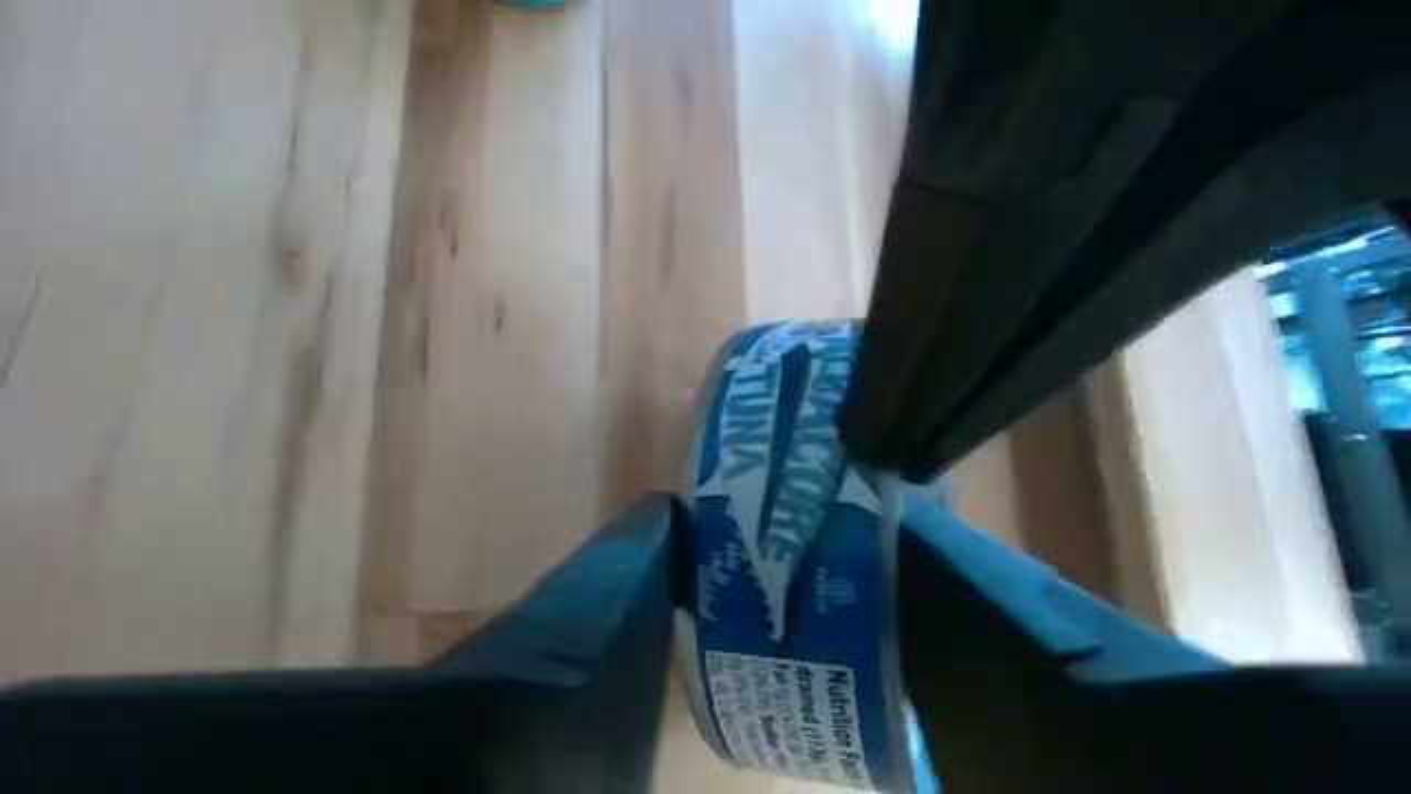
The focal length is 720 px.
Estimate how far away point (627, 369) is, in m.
0.158
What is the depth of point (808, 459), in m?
0.097
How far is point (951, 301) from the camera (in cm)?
8.0
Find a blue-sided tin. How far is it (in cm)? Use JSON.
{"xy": [785, 625], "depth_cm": 9.2}
